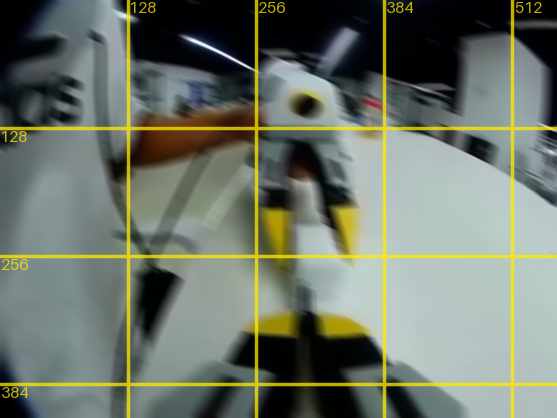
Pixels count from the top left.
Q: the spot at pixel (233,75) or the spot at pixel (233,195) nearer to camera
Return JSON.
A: {"value": "spot at pixel (233,195)"}
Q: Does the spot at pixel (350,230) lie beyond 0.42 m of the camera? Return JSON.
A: {"value": false}
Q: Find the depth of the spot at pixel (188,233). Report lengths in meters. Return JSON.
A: {"value_m": 0.37}
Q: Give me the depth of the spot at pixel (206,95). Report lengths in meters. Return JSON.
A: {"value_m": 6.27}
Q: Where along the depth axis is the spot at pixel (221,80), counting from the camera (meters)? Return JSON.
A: {"value_m": 6.03}
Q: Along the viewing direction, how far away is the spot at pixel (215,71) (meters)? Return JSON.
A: {"value_m": 5.93}
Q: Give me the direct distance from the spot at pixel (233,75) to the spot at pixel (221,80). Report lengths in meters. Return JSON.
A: {"value_m": 0.43}
